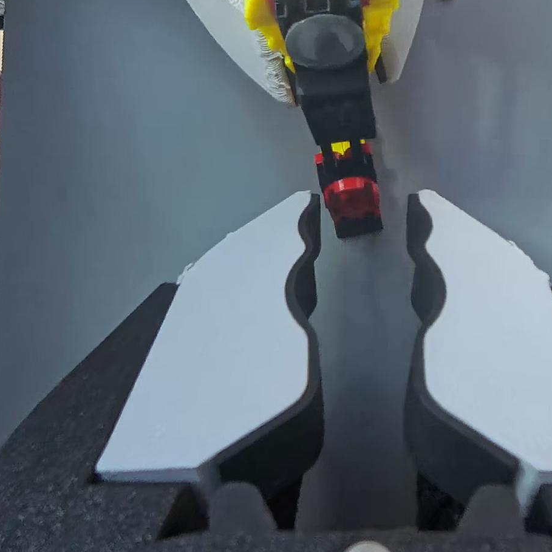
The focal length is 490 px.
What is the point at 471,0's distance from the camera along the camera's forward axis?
17.8 centimetres

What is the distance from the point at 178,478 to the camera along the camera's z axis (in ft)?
0.22

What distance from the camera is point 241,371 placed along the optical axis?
7.9 centimetres

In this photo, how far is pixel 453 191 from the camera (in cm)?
16.0

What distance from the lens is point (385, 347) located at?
0.15 m

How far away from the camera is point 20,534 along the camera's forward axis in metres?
0.07

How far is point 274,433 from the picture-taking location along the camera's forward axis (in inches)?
2.77

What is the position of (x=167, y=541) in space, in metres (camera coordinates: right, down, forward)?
(-0.010, 0.027, 0.057)

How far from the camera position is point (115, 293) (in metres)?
0.18

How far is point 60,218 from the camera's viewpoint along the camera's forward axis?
0.647 ft
